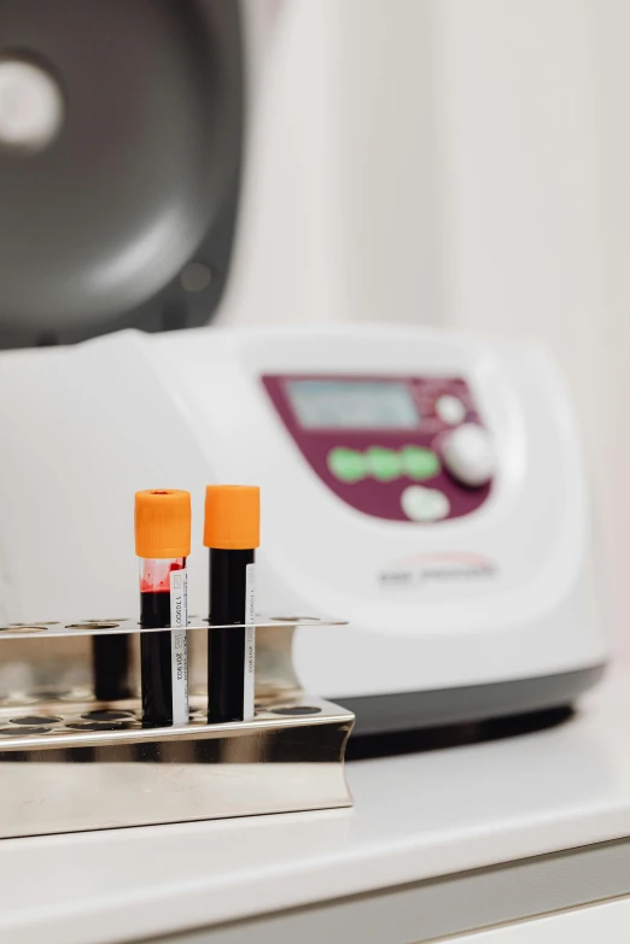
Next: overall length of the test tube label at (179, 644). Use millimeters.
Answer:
I'd say 52 millimeters.
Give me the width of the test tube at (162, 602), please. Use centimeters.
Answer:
Close to 1.6 centimeters.
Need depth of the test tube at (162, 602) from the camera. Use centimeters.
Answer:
The test tube at (162, 602) sits about 51.7 centimeters away.
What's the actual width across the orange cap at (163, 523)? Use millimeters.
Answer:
18 millimeters wide.
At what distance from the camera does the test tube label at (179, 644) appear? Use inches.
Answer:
Approximately 20.4 inches.
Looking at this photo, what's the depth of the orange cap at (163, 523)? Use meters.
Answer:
Roughly 0.511 meters from the viewpoint.
